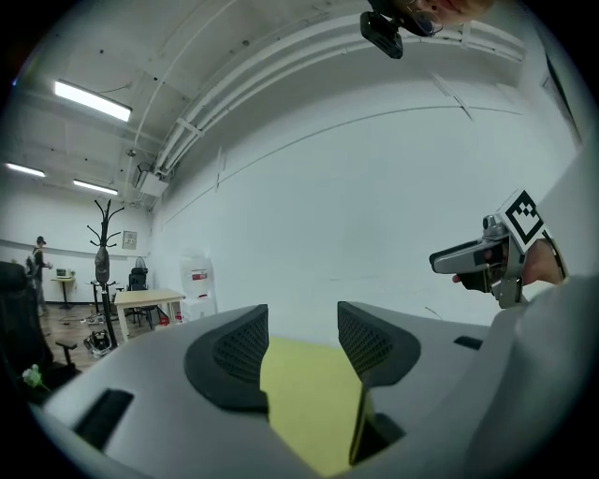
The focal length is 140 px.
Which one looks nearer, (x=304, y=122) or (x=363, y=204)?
(x=363, y=204)

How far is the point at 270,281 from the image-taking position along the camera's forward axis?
1.001m

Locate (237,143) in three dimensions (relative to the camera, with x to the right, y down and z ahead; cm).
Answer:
(-77.7, -113.5, 143.5)

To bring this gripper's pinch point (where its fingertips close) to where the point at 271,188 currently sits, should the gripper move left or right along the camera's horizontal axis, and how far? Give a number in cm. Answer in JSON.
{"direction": "left", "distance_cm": 24.7}

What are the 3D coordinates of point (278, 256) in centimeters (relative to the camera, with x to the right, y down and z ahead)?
(-16.6, 13.9, 99.3)

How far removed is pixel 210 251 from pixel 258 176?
961 millimetres

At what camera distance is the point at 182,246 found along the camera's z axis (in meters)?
1.792

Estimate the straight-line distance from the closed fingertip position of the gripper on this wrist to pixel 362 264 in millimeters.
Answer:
723

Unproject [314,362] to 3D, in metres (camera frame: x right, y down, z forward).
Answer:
(0.055, 0.523, 0.473)

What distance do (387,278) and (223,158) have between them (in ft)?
6.823

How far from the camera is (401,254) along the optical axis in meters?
0.659

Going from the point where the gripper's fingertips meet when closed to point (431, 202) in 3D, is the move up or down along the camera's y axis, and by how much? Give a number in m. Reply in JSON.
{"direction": "up", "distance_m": 0.246}

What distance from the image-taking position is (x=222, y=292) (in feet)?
4.056

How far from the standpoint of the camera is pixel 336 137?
888 millimetres

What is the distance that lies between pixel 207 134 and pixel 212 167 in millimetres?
1087

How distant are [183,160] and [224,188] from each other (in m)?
2.082

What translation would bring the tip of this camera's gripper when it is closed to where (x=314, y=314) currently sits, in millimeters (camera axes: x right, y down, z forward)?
(70, 439, 717)

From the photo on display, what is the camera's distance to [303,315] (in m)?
0.857

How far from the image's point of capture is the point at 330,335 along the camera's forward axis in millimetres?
762

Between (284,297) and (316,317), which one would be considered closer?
(316,317)

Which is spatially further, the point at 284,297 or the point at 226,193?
the point at 226,193

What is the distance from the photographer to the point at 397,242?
67.7cm

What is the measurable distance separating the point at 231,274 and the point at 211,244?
0.465 m

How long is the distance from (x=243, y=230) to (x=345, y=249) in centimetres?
86.0

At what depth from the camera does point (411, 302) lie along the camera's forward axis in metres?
0.603

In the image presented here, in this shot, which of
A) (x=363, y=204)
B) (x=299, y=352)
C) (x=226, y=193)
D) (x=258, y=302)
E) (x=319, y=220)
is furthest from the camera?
(x=226, y=193)

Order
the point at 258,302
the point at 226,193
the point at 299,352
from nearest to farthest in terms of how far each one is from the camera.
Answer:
the point at 299,352 < the point at 258,302 < the point at 226,193
